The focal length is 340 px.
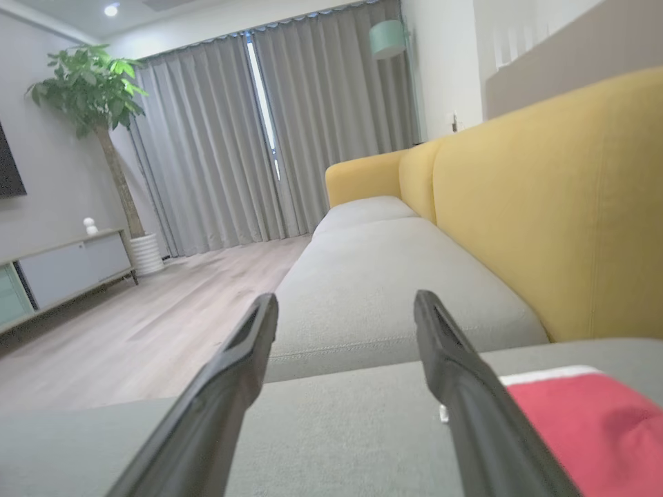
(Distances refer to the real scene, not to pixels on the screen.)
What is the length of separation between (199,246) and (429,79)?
2860 millimetres

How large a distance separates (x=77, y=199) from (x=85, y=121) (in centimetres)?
69.8

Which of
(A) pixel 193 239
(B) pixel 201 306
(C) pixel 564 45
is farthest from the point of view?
(A) pixel 193 239

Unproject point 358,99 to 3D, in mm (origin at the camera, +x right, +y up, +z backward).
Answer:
(271, 1467, -3485)

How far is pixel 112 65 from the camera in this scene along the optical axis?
2.967 m

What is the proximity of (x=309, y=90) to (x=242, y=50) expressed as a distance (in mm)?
750

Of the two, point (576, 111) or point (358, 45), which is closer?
point (576, 111)

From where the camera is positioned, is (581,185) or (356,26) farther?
(356,26)

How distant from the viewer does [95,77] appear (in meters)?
2.829

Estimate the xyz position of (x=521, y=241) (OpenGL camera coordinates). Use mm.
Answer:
(372, 14, -659)

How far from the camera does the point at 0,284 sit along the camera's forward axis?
6.069ft

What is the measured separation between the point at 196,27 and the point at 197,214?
1.798 m

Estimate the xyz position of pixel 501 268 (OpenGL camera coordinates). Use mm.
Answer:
(390, -45, -770)

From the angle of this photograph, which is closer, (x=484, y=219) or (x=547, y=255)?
(x=547, y=255)

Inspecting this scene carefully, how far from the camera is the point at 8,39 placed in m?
2.539

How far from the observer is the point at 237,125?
3639 mm

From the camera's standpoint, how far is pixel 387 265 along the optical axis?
0.839 m

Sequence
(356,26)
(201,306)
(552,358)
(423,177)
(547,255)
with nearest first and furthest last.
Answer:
1. (552,358)
2. (547,255)
3. (423,177)
4. (201,306)
5. (356,26)

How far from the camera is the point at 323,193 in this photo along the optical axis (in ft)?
12.129

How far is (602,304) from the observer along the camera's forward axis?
48.3 cm

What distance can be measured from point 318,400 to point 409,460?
0.444 ft

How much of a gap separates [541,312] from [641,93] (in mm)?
357

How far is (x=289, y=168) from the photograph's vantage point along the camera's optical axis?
3682 mm
